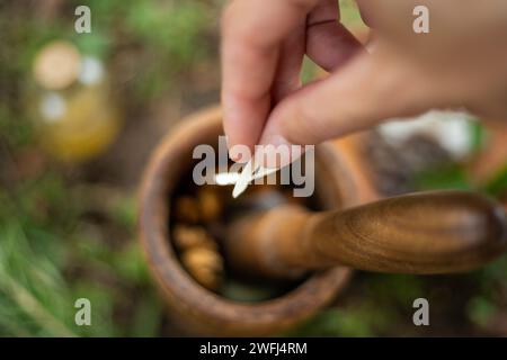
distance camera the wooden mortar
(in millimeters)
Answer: 489 mm
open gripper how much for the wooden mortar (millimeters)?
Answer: 107 mm
